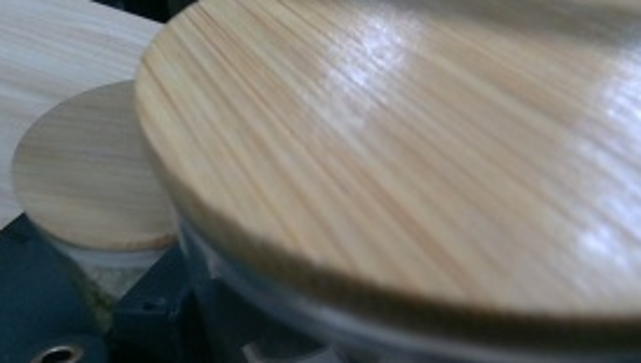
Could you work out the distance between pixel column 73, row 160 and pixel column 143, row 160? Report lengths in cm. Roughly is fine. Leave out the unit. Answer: 2
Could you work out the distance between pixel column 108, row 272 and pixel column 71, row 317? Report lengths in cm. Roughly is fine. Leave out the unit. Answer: 8
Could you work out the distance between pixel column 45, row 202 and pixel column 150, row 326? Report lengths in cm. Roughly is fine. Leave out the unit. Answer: 8
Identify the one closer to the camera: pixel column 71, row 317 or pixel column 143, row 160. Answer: pixel column 143, row 160
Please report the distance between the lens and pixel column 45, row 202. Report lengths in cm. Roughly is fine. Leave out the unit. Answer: 14
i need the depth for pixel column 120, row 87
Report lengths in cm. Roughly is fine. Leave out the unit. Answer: 17
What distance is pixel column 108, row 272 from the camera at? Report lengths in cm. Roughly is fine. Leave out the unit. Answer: 14
